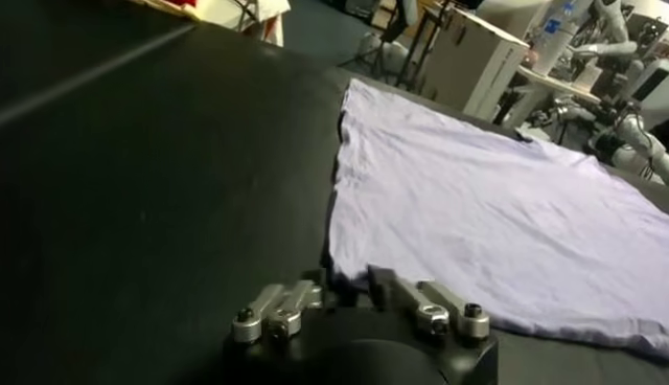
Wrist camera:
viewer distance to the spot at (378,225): 0.28 m
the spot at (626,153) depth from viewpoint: 1.75 m
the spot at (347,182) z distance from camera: 0.32 m
